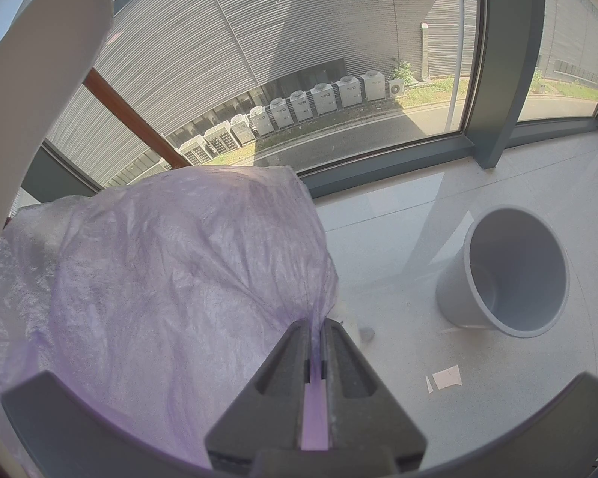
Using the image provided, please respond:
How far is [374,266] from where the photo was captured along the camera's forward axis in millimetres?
499

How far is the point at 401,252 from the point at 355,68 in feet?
1.65

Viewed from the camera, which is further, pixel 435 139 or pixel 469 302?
pixel 435 139

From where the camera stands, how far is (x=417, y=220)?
506 millimetres

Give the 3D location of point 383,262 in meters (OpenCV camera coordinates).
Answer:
(0.226, 0.065, 0.495)

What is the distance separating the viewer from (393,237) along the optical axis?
20.15 inches

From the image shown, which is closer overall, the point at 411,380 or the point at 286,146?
the point at 411,380

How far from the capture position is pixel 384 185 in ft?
1.93

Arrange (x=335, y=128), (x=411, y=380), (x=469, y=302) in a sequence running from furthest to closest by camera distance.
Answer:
(x=335, y=128) > (x=411, y=380) > (x=469, y=302)

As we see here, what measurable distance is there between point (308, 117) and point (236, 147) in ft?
0.78

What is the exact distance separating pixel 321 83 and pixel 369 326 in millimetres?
628

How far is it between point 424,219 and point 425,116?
341mm

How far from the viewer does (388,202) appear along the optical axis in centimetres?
56.1

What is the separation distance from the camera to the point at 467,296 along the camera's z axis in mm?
223

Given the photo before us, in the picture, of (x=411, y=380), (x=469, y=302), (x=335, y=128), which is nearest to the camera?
(x=469, y=302)

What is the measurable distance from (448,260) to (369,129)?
45.2cm

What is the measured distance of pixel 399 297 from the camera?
1.459ft

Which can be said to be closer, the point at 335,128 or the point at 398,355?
the point at 398,355

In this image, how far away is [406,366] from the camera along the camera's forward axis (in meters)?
0.38

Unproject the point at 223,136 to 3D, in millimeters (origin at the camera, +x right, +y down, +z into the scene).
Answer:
(-228, -303, 517)

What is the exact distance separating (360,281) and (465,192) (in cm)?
44.3

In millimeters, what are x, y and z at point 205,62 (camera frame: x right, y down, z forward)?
(-227, -411, 327)

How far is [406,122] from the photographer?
0.51 metres
